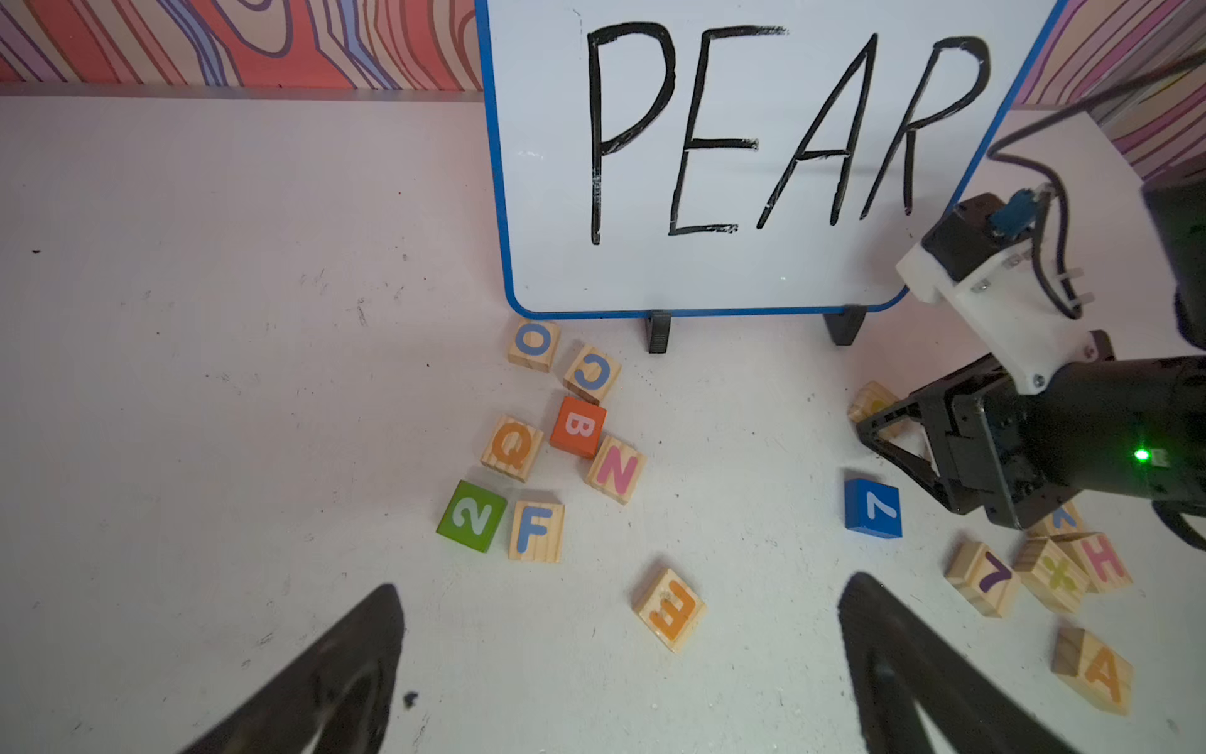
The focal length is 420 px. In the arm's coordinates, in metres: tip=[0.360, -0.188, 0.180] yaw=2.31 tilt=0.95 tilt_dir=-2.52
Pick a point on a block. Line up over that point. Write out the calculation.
Block: pixel (1096, 668)
Spot straight below the gripper: (561, 603)
Error right in the image: about 0.319 m
Error up in the image: about -0.035 m
Image right, in the arm's axes = (cos(yaw), sin(yaw)) = (cos(2.31), sin(2.31)) = (-0.674, 0.739)
Image up, in the arm's axes = (-sin(yaw), cos(yaw)) = (-0.739, -0.674)
Move = error right * image right + error up * image up = 0.319 * (-0.674, 0.739) + (-0.035) * (-0.739, -0.674) = (-0.189, 0.259) m
New position = tip + move = (0.360, -0.188) + (-0.189, 0.259) = (0.171, 0.071) m
Distance to move = sqrt((-0.189)^2 + 0.259^2) = 0.321 m
Lined up already (within 0.02 m)? 0.321 >= 0.02, so no
